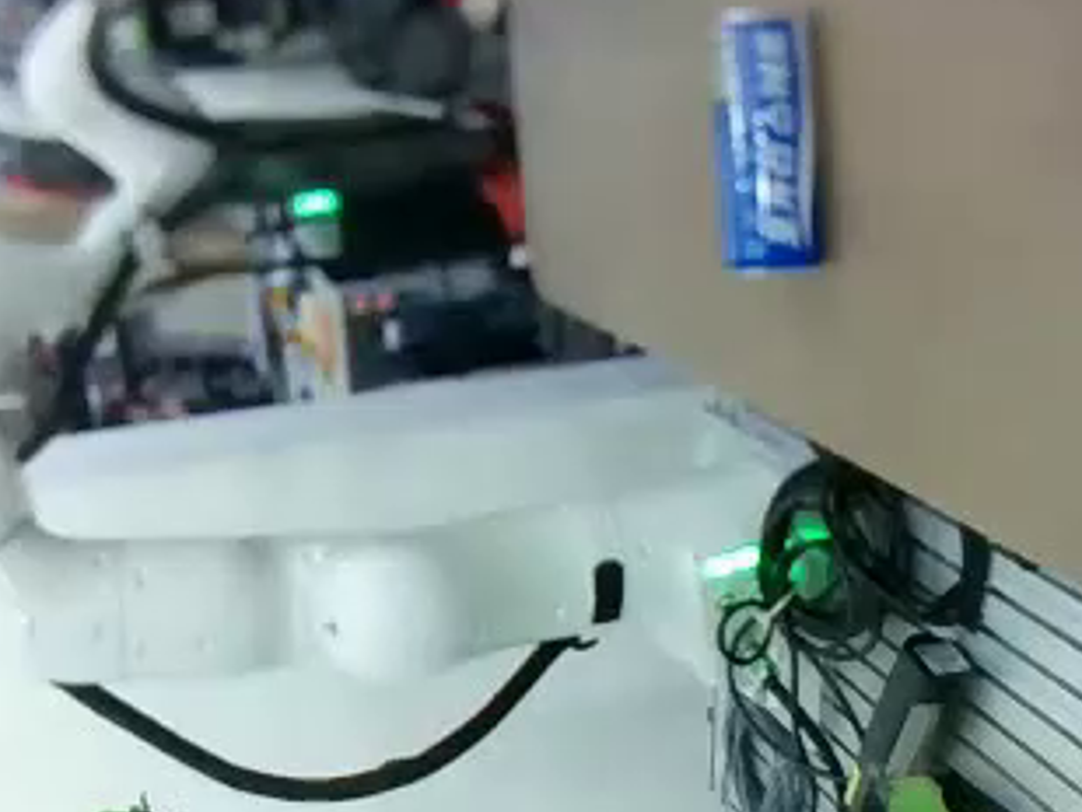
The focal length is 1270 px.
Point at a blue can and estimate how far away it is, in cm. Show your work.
Position in the image: (768, 127)
Edges: (762, 10), (772, 269)
Span in pixels = sqrt((772 - 762)**2 + (269 - 10)**2) = 259 px
Real span ~ 12.9 cm
Depth = focal length * real span / span in pixels = 1270 * 12.9 / 259 = 63.3 cm
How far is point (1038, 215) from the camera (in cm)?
46.9
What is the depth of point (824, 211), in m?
0.622
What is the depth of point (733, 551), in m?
0.865
